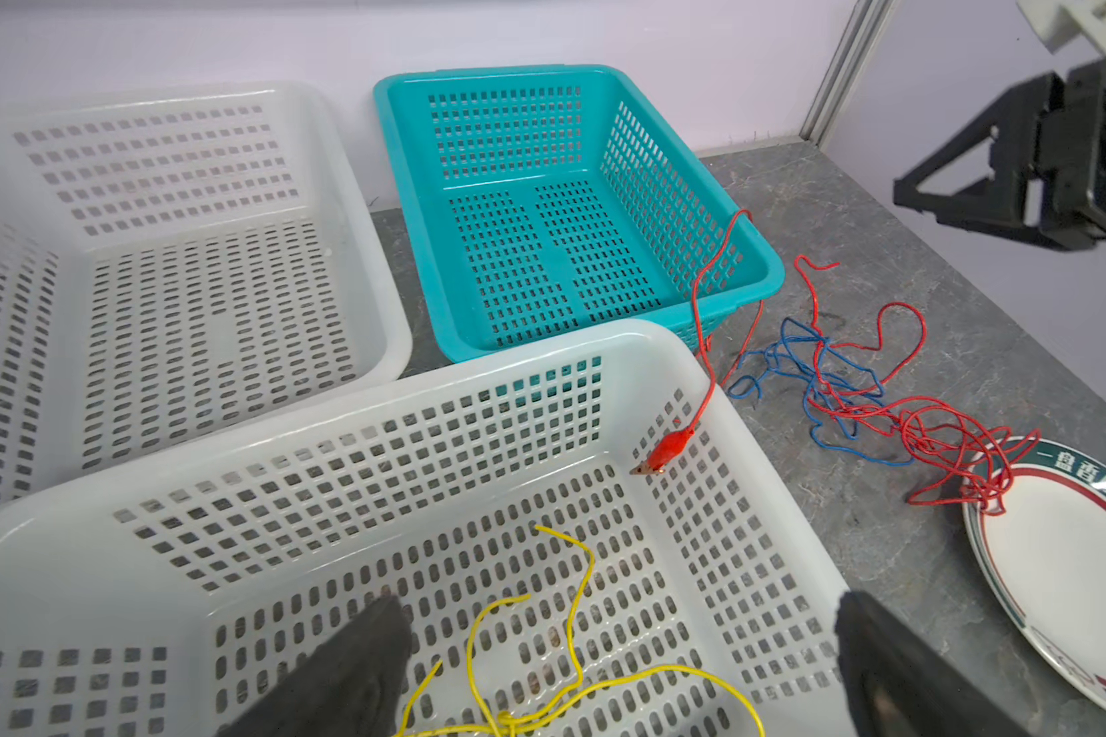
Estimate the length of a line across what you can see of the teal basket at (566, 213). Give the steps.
Physical size ≈ 26.4 cm
Edges: (405, 218), (730, 199)
Size in pixels = √((730 - 405)² + (218 - 199)²) = 326 px
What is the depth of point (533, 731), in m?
0.25
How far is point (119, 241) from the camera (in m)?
0.40
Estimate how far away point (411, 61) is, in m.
0.44
